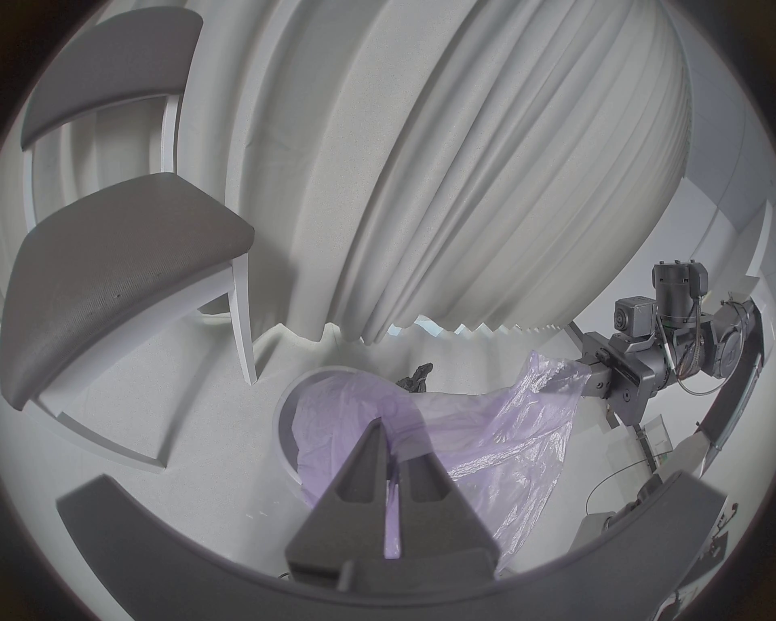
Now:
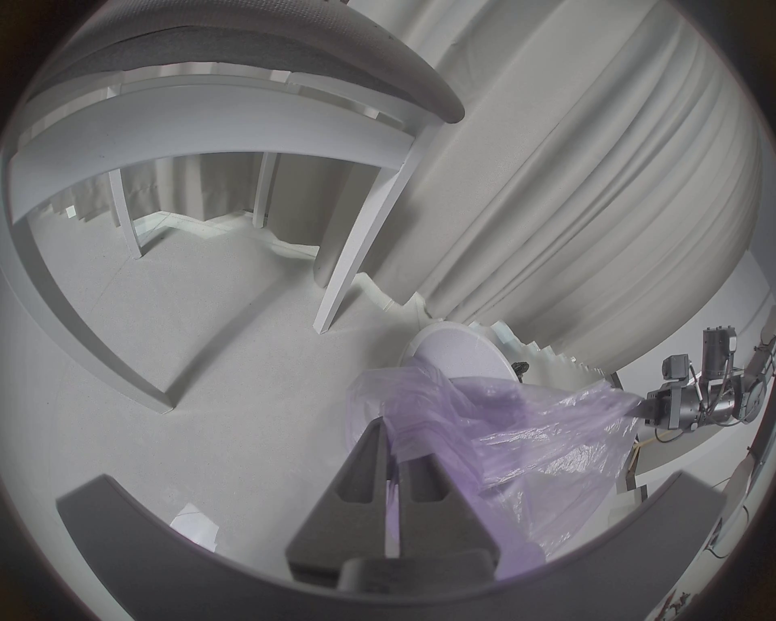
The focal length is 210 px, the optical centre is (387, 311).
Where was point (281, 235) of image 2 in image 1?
[204, 311]
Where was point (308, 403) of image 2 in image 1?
[255, 440]
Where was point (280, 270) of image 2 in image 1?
[211, 341]
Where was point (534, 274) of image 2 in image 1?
[428, 279]
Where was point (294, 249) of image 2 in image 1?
[219, 317]
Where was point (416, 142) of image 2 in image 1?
[234, 269]
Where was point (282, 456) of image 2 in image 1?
[246, 482]
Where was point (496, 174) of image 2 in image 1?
[341, 224]
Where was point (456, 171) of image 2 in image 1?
[312, 229]
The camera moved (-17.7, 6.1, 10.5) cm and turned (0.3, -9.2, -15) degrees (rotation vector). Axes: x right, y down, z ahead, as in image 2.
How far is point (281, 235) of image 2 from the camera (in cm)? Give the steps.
Same point in image 1: (204, 311)
Lens distortion: too large to triangulate
Depth by eye ≈ 49.0 cm
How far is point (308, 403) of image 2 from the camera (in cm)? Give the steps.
Same point in image 1: (255, 440)
Lens distortion: too large to triangulate
Depth by eye ≈ 35.3 cm
